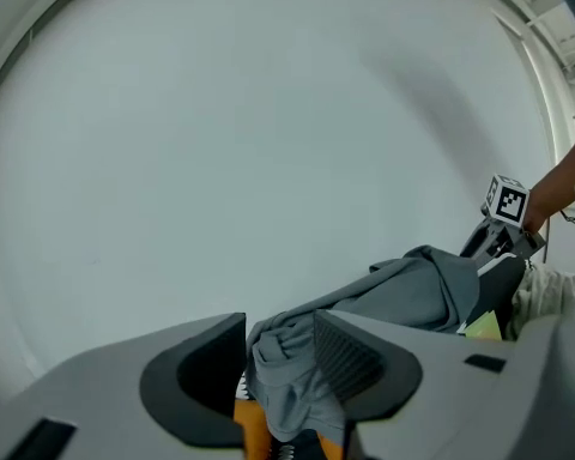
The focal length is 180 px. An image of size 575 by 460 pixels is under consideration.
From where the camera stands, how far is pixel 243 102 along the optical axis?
39.4cm

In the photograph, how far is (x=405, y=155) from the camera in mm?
484

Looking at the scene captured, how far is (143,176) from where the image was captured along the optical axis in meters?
0.387

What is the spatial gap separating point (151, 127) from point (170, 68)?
0.628ft

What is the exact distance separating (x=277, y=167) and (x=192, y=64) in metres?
0.399

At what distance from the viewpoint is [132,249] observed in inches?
16.11

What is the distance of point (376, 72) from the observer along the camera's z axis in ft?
1.378

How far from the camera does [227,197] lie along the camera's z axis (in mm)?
431

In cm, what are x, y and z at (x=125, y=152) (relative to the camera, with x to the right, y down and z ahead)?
(-44.9, -21.2, 36.8)

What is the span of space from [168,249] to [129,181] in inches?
8.68

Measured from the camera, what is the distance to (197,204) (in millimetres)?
421

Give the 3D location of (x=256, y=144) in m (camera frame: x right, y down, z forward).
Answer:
(-0.075, -0.214, 0.419)

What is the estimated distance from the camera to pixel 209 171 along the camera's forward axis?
0.414 metres

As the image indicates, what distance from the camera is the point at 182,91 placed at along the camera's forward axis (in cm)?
36.5

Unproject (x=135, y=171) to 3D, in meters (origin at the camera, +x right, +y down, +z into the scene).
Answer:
(-0.408, -0.154, 0.382)

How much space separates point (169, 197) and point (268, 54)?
1.569 feet

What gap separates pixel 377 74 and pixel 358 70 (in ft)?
0.226

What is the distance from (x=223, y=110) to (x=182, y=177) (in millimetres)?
203
